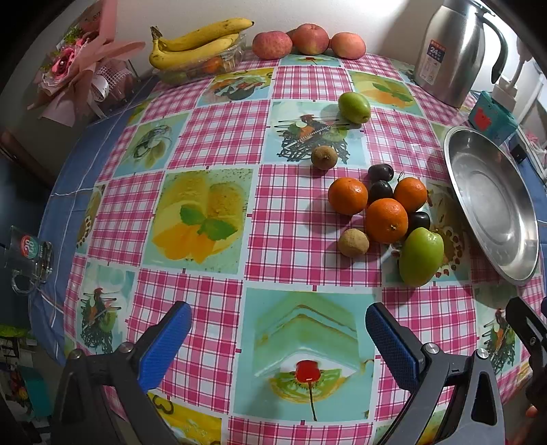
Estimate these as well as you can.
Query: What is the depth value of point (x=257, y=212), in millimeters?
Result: 201 mm or so.
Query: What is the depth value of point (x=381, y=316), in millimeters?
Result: 88 mm or so.
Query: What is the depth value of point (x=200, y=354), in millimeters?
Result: 158 mm or so.
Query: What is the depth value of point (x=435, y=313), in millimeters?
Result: 150 mm or so.
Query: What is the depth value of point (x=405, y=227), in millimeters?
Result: 153 mm or so.
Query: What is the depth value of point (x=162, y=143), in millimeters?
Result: 251 mm or so.
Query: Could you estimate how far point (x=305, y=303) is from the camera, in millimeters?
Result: Somewhere near 170 mm.
